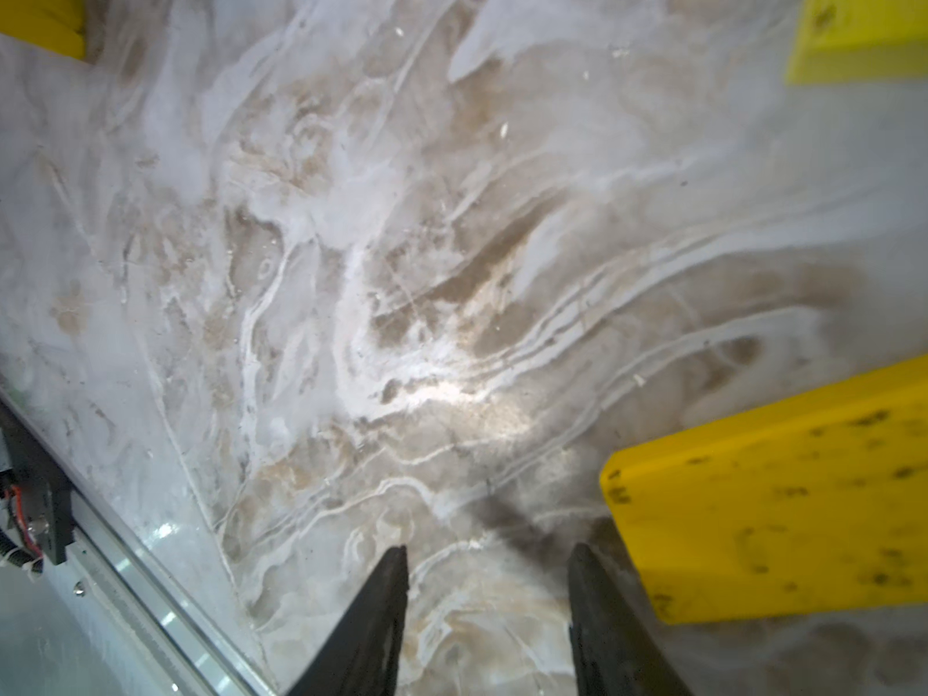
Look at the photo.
the slanted yellow block located at column 42, row 25 from fingertips, gripper axes: Left: 18.8 centimetres, up: 12.7 centimetres, forward: 13.7 centimetres
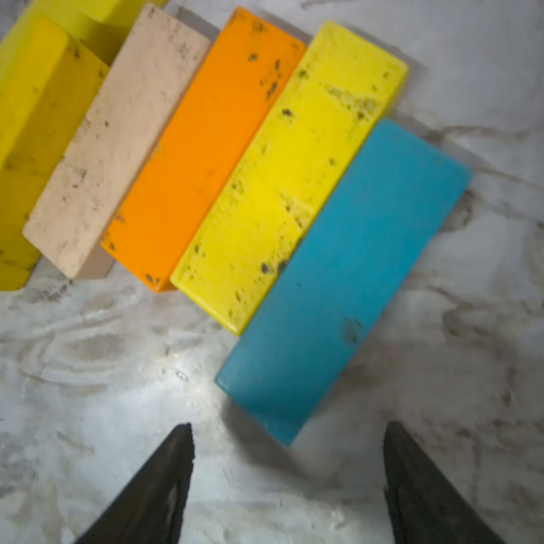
the long yellow block located at column 343, row 86 from fingertips, gripper axes: Right: 1.5 centimetres, up: 9.0 centimetres, forward: 4.0 centimetres
